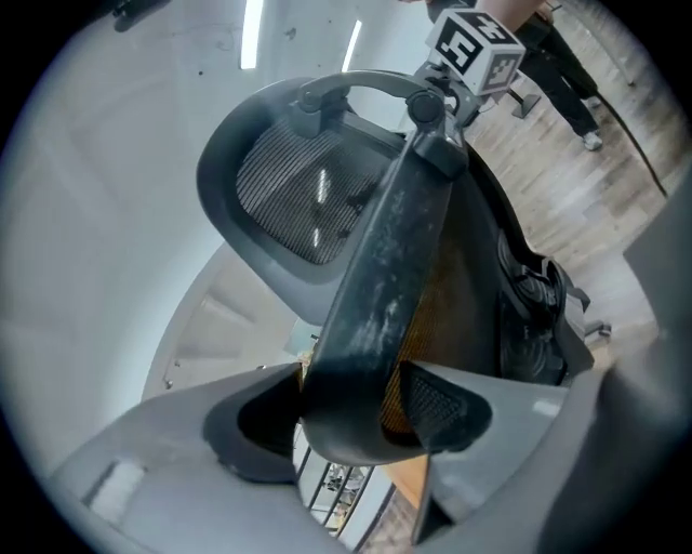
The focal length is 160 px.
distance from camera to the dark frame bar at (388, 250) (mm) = 103
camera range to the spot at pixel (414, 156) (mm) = 110
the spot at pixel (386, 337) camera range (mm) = 100
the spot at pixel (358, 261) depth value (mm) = 101
